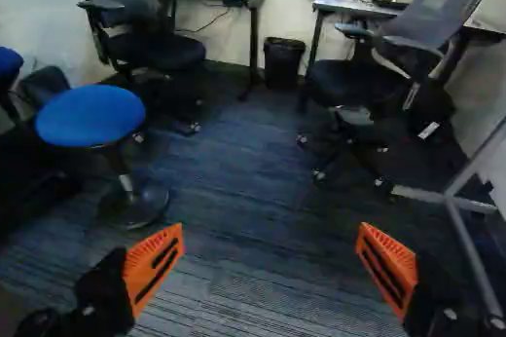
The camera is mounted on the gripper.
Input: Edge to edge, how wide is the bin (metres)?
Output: Looks like 0.31 meters.
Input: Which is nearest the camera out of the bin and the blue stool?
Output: It looks like the blue stool is nearer.
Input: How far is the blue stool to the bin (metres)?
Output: Looks like 1.74 meters.
